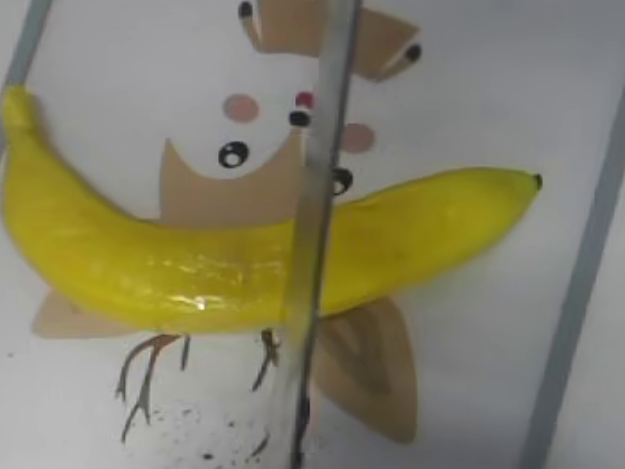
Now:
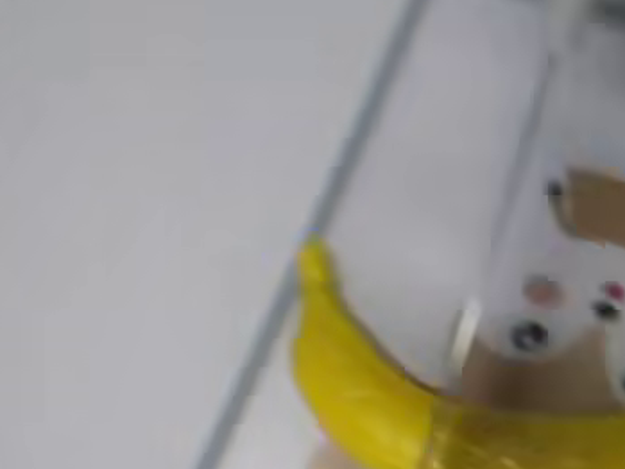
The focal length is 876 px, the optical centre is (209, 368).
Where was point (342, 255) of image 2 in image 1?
[41, 96]
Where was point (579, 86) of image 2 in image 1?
out of view
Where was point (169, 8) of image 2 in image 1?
out of view
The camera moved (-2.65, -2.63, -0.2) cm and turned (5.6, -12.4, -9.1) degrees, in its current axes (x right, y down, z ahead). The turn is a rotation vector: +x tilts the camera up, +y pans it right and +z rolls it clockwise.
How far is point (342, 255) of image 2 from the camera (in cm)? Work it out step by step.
In image 1: (41, 96)
Lens distortion: small
Without the rotation = (41, 96) rotated by (-5.6, 12.4, 9.1) degrees = (270, 183)
Disparity in x = 270 − 342 = -72 px
Pixels from centre = 270 − 209 = 61 px
Depth = (focal length × move right − pixels from centre × move ahead) / disparity = (876 × (-2.65) − 61 × (-0.2)) / (-72) = (-2321.4 − (-12.2)) / (-72) = -2309.2 / (-72) = 32.1 cm
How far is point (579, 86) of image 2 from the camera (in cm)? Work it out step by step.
In image 1: out of view, so can't triangulate
Estimated depth ≈ 31.8 cm
